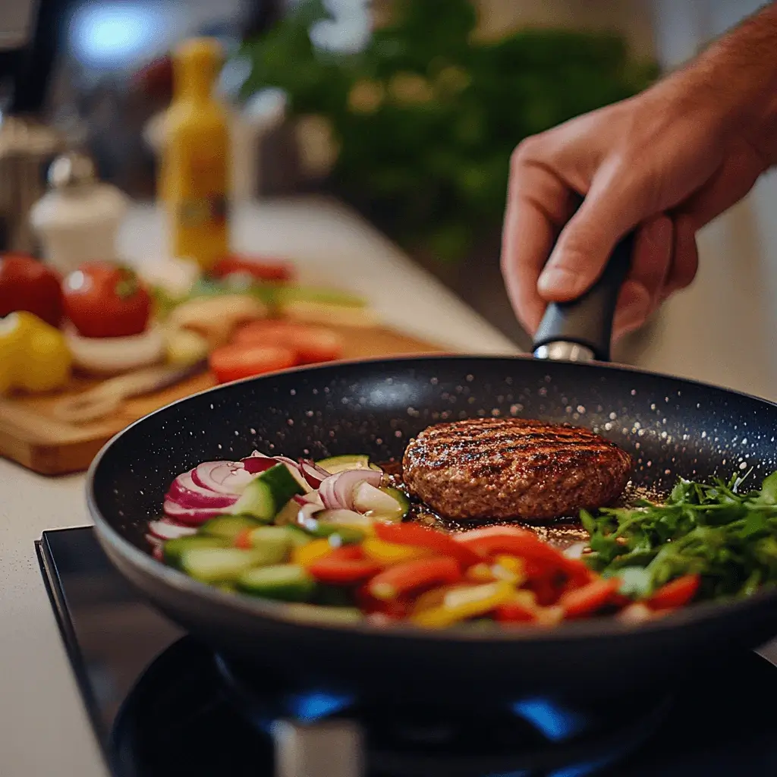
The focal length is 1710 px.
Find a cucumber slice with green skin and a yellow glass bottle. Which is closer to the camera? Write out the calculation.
Cucumber slice with green skin: at (218, 563), depth ≈ 68.6 cm
Yellow glass bottle: at (196, 157), depth ≈ 130.5 cm
Comparison: 68.6 < 130.5
Closer: cucumber slice with green skin
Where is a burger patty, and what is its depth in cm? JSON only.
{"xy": [513, 470], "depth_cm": 82.3}
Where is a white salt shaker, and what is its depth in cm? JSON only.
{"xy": [77, 215], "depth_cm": 123.7}
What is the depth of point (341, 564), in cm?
66.7
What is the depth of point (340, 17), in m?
1.71
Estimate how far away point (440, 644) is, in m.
0.62
